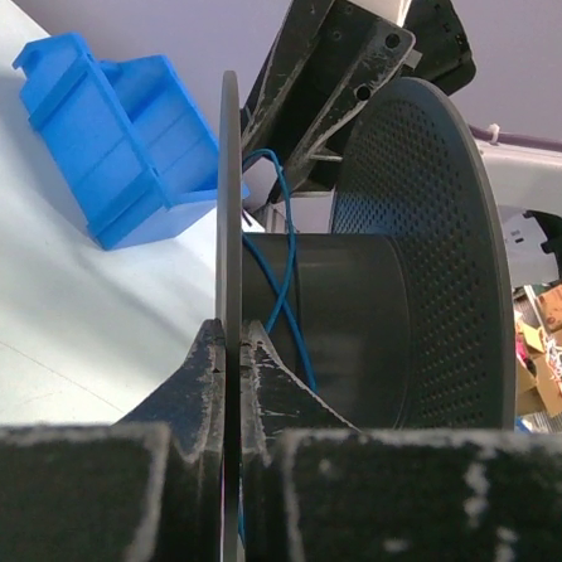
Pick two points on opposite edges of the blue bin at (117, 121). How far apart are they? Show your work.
True size ≈ 17.7 cm
Opposite edges: (56, 164), (187, 93)
Size in pixels = √((187 - 56)² + (164 - 93)²) = 149 px
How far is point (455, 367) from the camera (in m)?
0.15
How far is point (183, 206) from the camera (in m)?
0.54
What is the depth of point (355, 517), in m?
0.03
